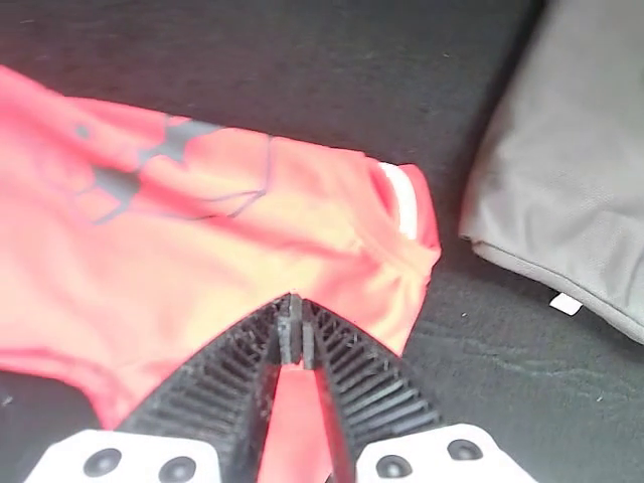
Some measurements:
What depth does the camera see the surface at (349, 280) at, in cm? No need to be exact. The depth is 23 cm.
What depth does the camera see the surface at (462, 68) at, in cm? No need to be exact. 24 cm, roughly.
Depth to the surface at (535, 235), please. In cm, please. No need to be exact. The camera is 22 cm from the surface at (535, 235).
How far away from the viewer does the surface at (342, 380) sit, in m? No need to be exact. It's roughly 0.10 m from the lens.
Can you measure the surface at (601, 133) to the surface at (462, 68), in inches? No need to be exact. About 3 in apart.
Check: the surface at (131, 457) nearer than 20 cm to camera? yes
